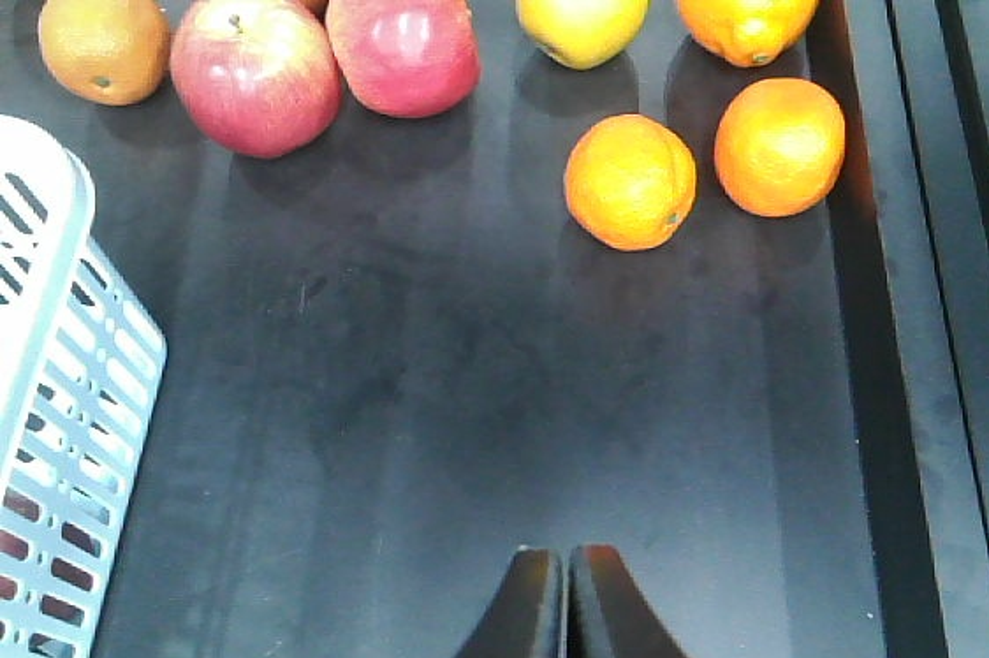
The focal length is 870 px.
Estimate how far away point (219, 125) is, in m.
0.514
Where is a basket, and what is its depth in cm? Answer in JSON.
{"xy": [80, 343], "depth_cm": 40.4}
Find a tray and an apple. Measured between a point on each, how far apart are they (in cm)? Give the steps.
Tray: pixel (419, 382), depth: about 49.3 cm
Apple: pixel (256, 74), depth: about 49.4 cm
Gap in the image plane: about 19.6 cm
Depth gap = 49.4 - 49.3 = 0.1 cm
Straight-line distance = sqrt(gap in the image plane^2 + depth gap^2) = sqrt(19.6^2 + 0.1^2) = 19.6 cm
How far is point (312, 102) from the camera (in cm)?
52.0
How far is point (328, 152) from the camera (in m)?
0.565
